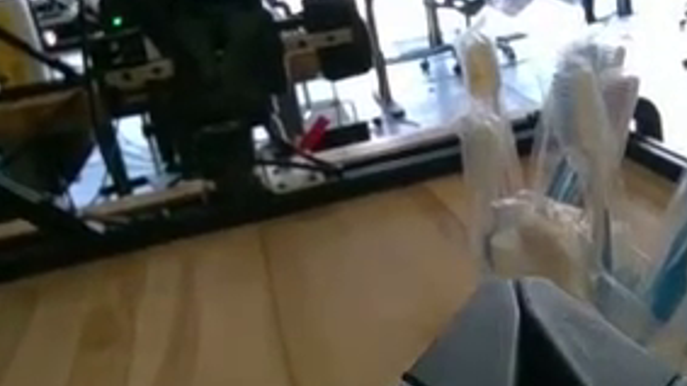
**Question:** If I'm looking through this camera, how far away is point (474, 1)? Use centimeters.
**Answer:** roughly 415.4 cm

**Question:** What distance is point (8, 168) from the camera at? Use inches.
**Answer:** roughly 70.1 in

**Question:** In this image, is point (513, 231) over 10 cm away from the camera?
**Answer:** yes

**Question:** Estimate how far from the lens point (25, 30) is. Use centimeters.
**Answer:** roughly 185.8 cm

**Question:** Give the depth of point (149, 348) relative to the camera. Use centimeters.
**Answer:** roughly 55.6 cm

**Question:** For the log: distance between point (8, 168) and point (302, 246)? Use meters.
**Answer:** roughly 1.297 m

